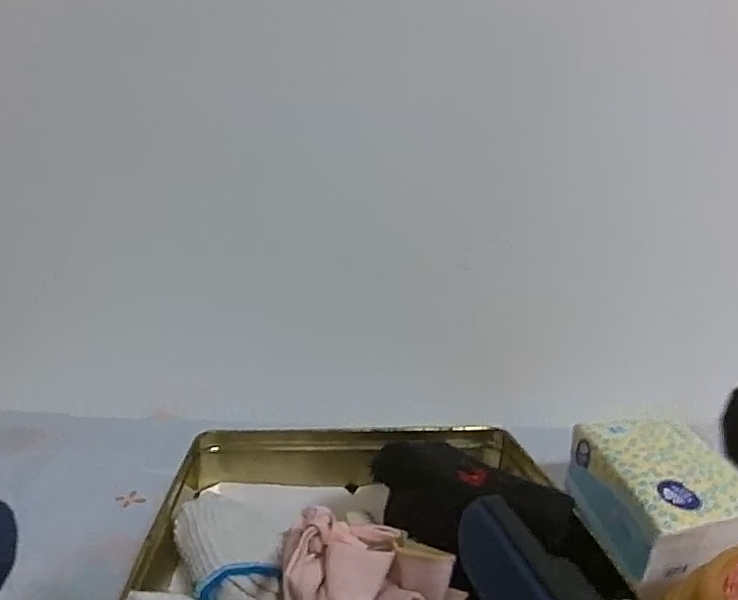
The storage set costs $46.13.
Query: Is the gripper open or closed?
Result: It looks open.
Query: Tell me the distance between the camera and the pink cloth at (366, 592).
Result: 7.6 inches.
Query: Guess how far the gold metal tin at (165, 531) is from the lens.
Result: 9.3 inches.
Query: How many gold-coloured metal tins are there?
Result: There is one gold-coloured metal tin.
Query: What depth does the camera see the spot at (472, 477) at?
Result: 9.9 inches.
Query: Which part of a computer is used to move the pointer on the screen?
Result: The mouse or touchpad.
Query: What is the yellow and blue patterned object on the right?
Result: It looks like a box of tissues.
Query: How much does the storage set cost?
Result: The storage set costs $46.13.
